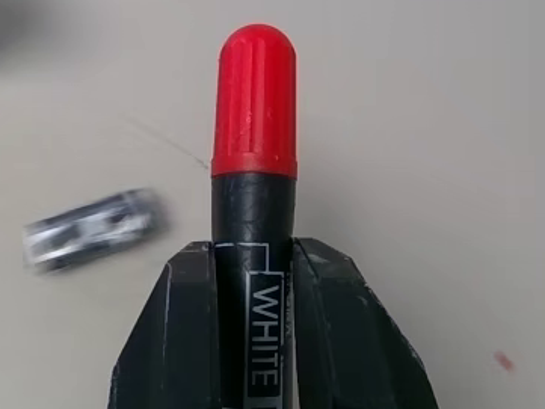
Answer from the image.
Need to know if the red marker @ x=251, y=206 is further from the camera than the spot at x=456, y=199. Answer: No
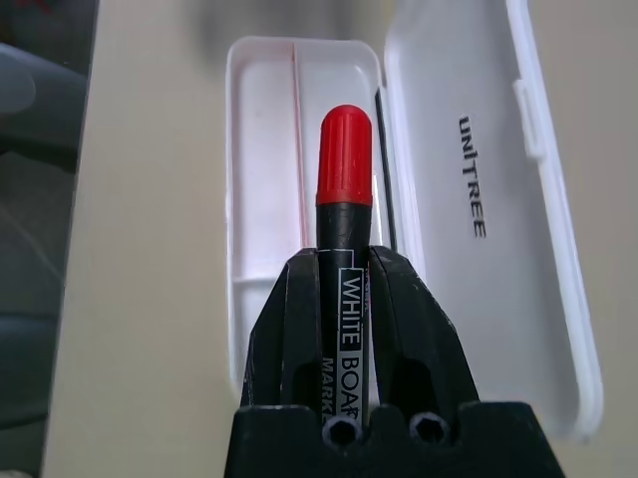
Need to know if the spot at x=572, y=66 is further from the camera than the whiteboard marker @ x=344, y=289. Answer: Yes
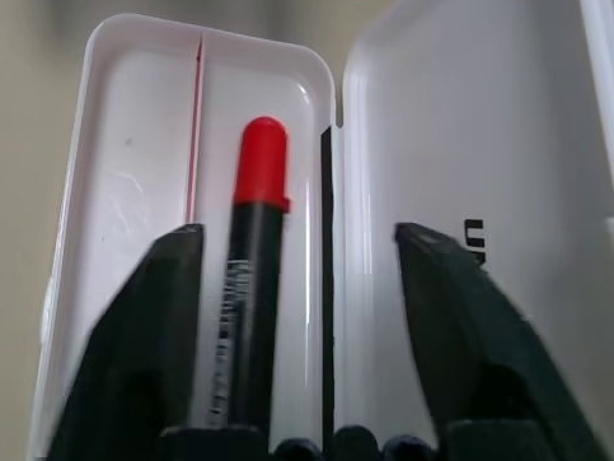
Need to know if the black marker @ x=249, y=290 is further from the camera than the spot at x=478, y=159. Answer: Yes
